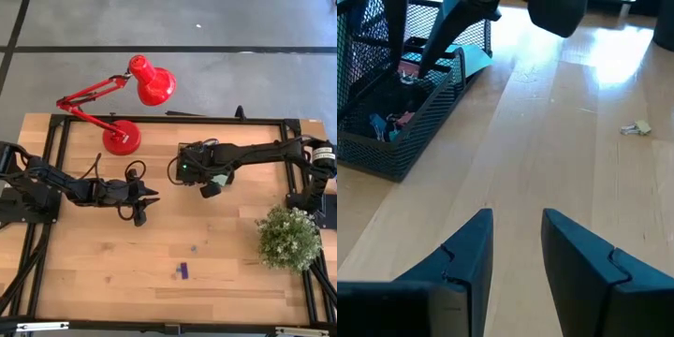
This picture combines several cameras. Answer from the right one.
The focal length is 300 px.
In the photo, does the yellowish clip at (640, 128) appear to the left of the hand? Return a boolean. false
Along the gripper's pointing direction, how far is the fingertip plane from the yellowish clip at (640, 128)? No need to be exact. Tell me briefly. About 17 cm, forward only.
